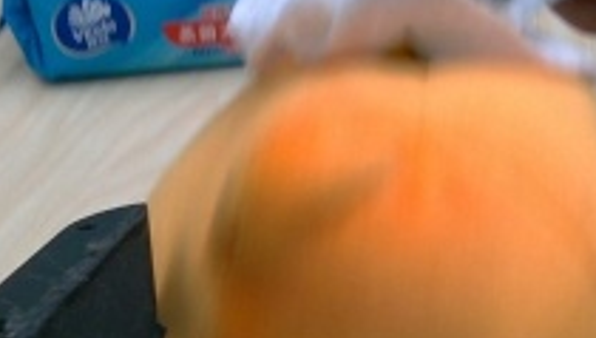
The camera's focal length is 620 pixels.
- whats closer to the camera the point at (x=404, y=26) or the point at (x=143, y=106)
= point at (x=404, y=26)
- What's the depth to the point at (x=285, y=282) (centimetres)?
= 8.6
- If I'm looking through this camera, how far away is the point at (x=80, y=69) (centimetres)?
= 30.7
- what is distance of the point at (x=364, y=12) to the camera
Report lengths in centimetres.
= 10.7
- So how far away from us is the point at (x=517, y=254) in this picture (centimetres)?
= 8.3
- Let me know the depth of the point at (x=72, y=72). Report lengths in centimetres.
= 30.7
